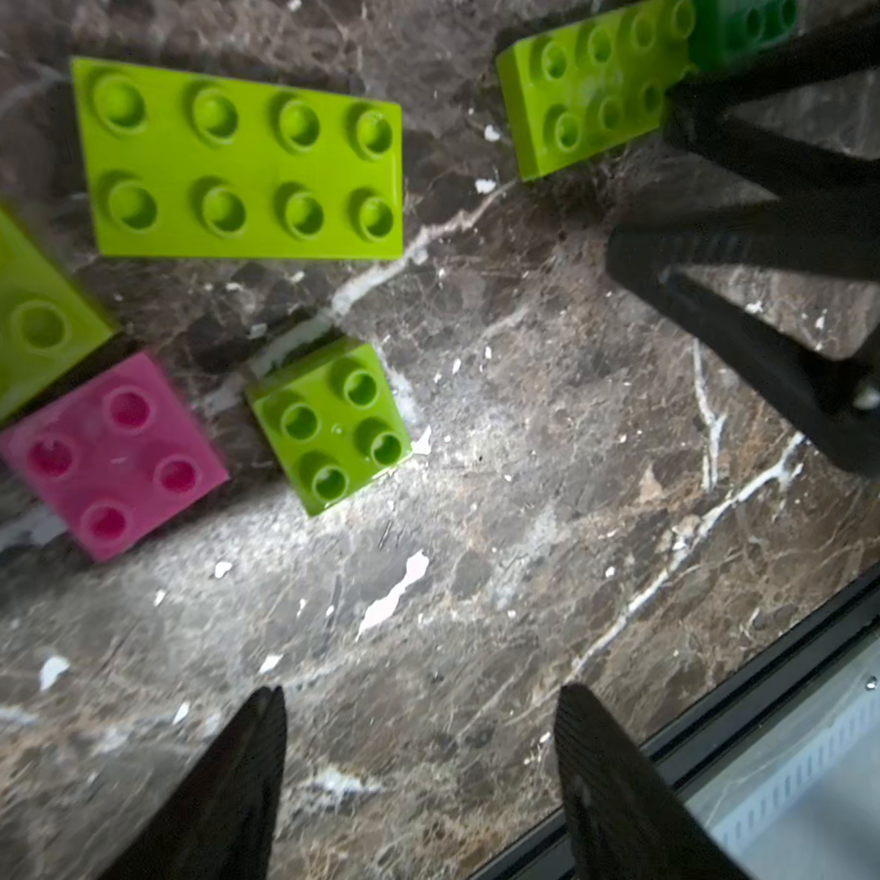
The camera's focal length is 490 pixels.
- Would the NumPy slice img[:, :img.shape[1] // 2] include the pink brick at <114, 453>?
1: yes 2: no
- 1
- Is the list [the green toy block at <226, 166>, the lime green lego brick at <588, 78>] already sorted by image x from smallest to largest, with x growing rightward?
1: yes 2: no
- 1
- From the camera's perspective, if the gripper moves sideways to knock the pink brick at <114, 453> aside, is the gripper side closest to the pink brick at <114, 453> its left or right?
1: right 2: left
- 2
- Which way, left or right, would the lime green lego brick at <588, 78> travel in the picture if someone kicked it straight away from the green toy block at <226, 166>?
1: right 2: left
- 1
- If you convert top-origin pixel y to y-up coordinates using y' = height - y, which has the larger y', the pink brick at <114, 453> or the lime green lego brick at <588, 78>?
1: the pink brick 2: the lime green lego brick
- 2
